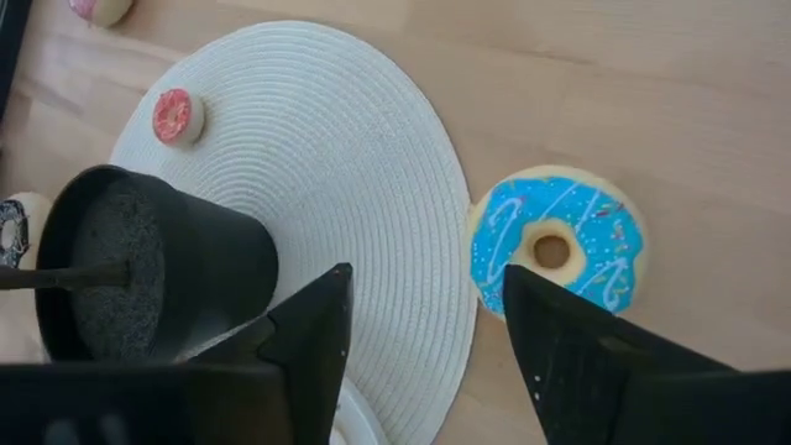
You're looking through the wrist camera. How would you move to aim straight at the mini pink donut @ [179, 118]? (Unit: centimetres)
left by 18.3 / up by 2.2
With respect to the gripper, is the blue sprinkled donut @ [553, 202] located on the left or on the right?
right
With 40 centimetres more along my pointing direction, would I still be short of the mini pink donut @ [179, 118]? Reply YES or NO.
NO
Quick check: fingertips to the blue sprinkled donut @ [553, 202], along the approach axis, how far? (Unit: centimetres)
8.1
